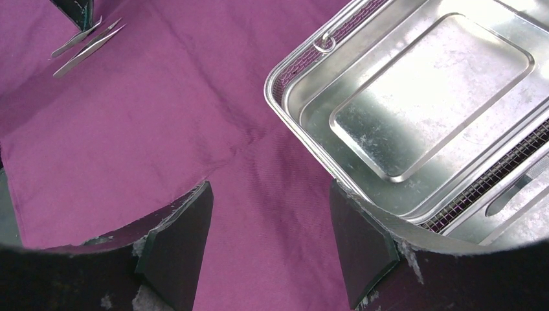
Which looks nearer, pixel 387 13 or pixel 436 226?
pixel 436 226

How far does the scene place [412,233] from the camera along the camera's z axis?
0.080 m

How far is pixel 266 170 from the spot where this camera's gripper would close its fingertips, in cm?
14.0

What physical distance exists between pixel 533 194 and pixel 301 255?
0.197 meters

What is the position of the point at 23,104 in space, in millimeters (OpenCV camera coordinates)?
(-372, -77, 413)

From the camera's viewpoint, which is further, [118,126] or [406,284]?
[118,126]

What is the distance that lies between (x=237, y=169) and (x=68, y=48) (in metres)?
0.347

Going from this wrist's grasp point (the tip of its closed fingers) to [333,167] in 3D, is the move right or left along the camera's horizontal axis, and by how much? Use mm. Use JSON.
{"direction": "right", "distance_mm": 46}

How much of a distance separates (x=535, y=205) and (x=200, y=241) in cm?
26.1

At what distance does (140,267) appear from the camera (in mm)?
69

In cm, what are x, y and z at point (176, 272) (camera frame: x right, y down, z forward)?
(-3.2, 3.9, 9.3)

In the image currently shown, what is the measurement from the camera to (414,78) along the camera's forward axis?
27.1cm

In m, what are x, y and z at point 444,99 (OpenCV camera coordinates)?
(0.159, -0.053, 0.259)

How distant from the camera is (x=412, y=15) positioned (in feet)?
0.950

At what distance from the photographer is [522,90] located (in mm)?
244

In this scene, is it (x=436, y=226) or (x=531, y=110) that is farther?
(x=531, y=110)

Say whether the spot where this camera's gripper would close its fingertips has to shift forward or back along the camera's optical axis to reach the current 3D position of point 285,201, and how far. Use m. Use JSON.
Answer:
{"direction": "forward", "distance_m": 0.127}

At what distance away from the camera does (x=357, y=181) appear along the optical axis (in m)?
0.259

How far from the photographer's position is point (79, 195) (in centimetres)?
34.1

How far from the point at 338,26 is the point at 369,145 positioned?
0.110m

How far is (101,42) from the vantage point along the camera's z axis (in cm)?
40.3

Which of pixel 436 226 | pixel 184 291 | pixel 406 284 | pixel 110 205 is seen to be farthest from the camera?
pixel 110 205

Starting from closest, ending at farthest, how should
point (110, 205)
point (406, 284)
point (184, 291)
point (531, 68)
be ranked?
point (406, 284) → point (184, 291) → point (531, 68) → point (110, 205)

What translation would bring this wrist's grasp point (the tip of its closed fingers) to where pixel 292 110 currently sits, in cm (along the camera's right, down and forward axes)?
(2.0, -6.0, 11.5)

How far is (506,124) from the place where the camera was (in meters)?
0.240

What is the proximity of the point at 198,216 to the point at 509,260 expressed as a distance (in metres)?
0.104

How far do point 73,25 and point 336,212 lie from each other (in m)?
0.511
